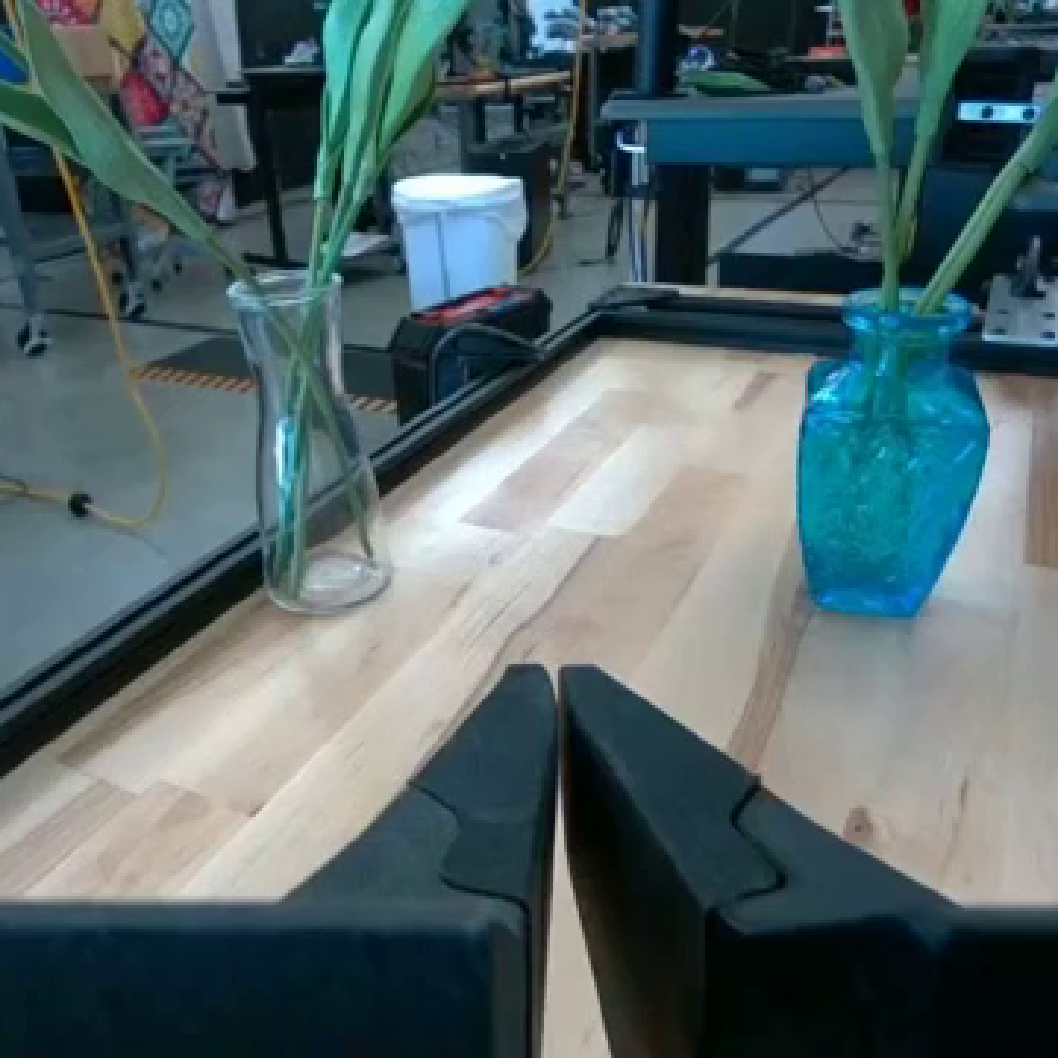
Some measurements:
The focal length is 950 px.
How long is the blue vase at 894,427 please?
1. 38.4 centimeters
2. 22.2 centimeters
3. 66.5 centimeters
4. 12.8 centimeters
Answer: 4
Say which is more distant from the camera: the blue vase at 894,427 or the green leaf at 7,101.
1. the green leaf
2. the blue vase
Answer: 2
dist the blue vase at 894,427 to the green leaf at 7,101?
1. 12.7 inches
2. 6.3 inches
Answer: 1
